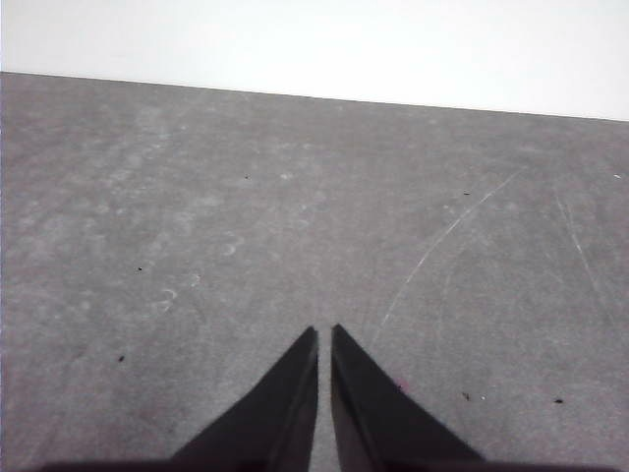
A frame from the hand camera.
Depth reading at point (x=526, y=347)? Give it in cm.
29 centimetres.
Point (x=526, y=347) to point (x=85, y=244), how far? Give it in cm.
33 centimetres.
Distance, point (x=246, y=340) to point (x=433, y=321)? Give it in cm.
13 centimetres.
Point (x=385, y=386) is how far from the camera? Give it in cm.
9 centimetres.
